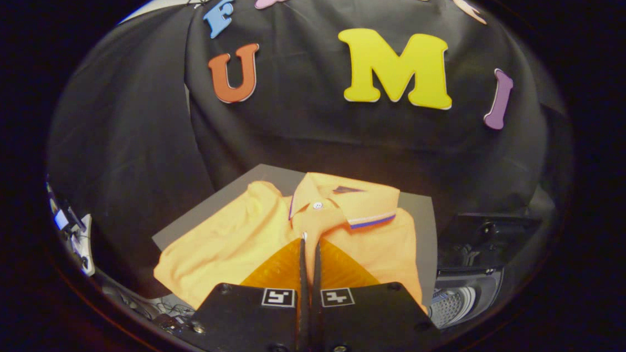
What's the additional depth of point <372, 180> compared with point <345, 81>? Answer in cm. Roughly 19.1cm.
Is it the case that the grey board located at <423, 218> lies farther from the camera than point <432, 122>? No.
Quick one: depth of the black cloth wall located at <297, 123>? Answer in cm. Roughly 63.1cm.
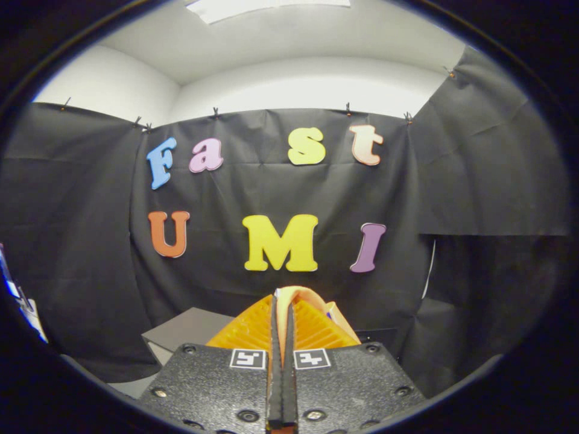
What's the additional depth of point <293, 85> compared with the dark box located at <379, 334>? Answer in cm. Roughly 24.0cm.
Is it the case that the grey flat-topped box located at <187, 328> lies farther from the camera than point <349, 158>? No.
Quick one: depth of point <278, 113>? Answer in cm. Roughly 93.4cm.
